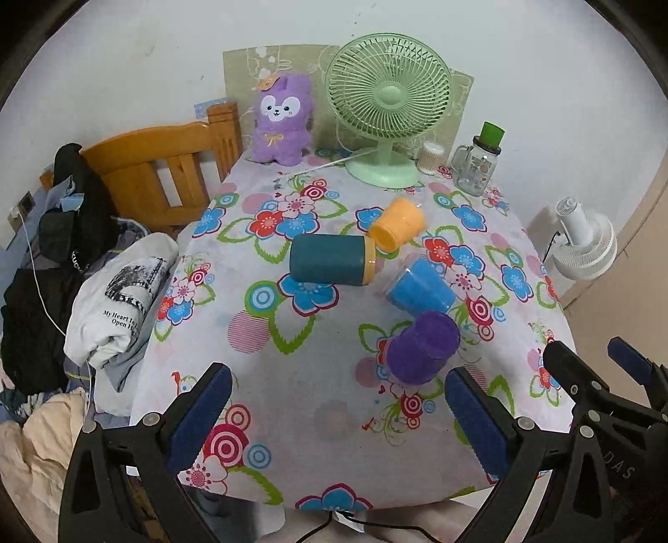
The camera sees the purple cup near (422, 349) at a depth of 9.1 inches.
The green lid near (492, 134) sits 16.4 inches from the camera.
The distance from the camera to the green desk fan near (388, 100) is 12.8 inches.
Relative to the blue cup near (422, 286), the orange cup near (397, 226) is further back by 2.7 inches.
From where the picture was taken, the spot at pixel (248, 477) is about 8.3 inches away.
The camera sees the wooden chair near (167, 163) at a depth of 22.3 inches.
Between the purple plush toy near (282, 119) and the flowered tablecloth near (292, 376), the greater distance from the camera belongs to the purple plush toy.
